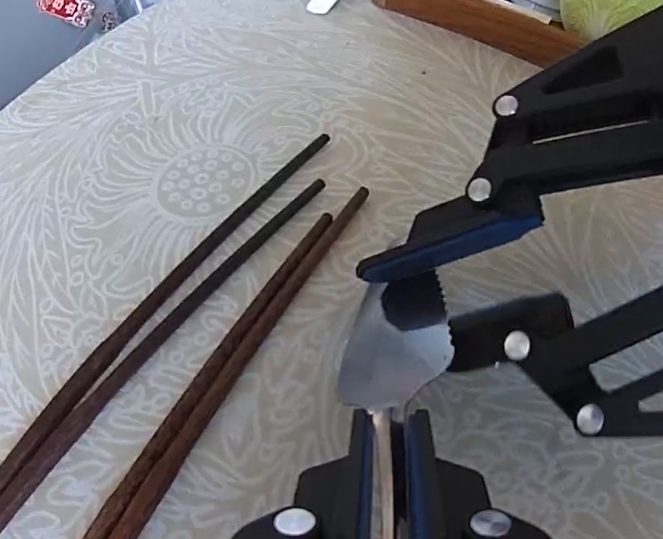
What's the depth to the spot at (340, 82)? Report lengths in millimeters. ~256 millimetres
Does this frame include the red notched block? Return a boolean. false
Any tabletop in view? Return a boolean. true
Where in the image do you see a server, and how far from the camera (in millimeters)? (391, 346), 139 millimetres
